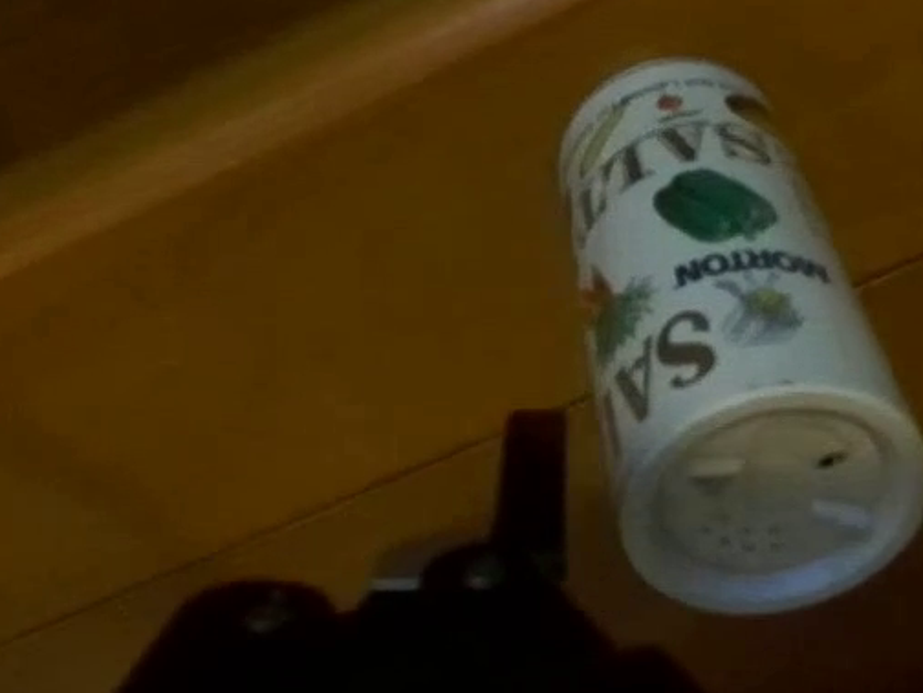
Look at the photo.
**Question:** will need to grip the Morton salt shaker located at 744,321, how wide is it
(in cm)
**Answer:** 3.7 cm

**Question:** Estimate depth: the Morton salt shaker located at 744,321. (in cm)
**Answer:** 16.6 cm

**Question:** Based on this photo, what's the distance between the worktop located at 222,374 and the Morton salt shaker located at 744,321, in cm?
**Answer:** 13.4 cm

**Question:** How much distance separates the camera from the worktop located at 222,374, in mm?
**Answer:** 265 mm

